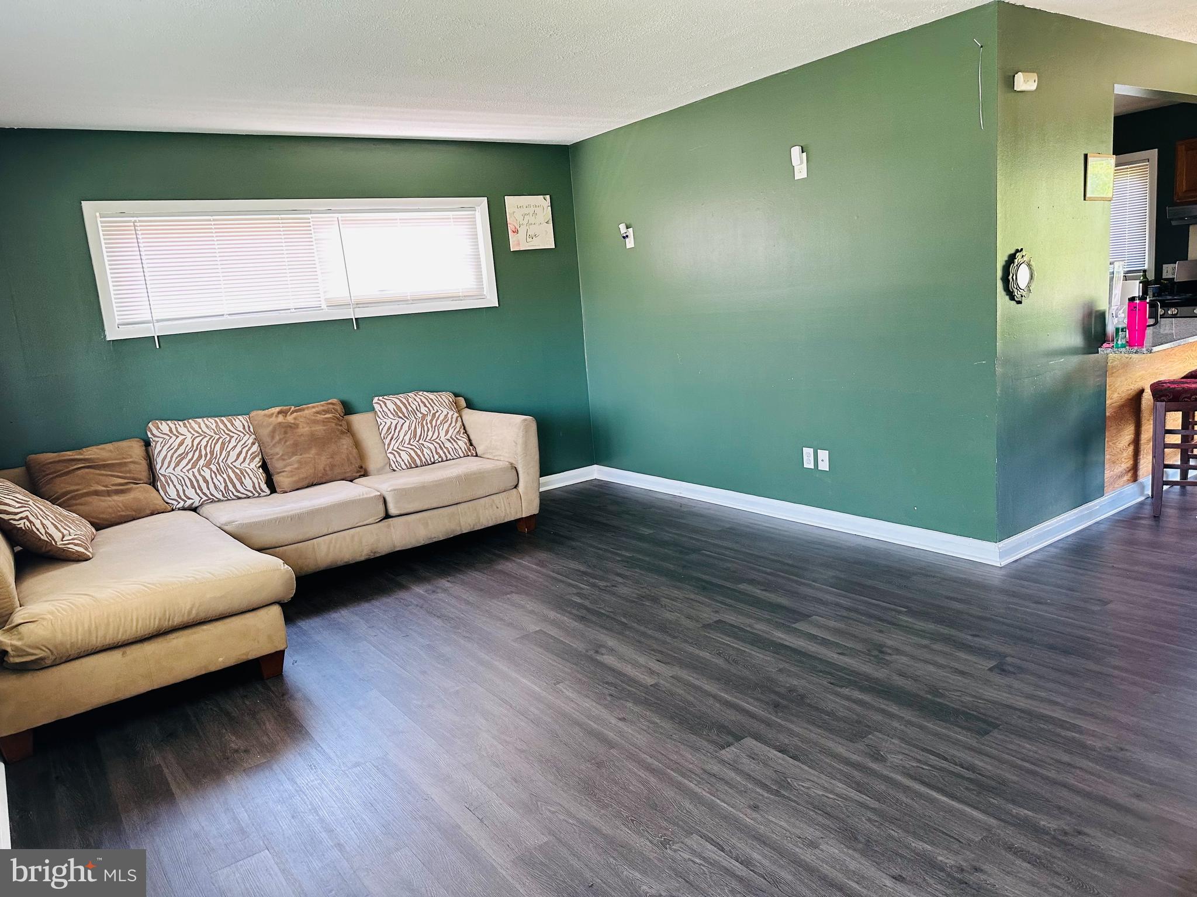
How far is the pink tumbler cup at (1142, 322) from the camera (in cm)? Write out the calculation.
Opposite edges: (1142, 298), (1141, 348)
Actual size ≈ 24.8 cm
Size in the image = √((1142 - 1141)² + (348 - 298)²) = 50 px
Focal length ≈ 830 px
Depth = focal length × actual size / size in the image = 830 × 24.8 / 50 = 411.7 cm
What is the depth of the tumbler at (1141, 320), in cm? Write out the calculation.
Opposite edges: (1142, 298), (1141, 348)
Actual size ≈ 25.0 cm
Size in the image = √((1142 - 1141)² + (348 - 298)²) = 50 px
Depth = focal length × actual size / size in the image = 830 × 25.0 / 50 = 415.0 cm
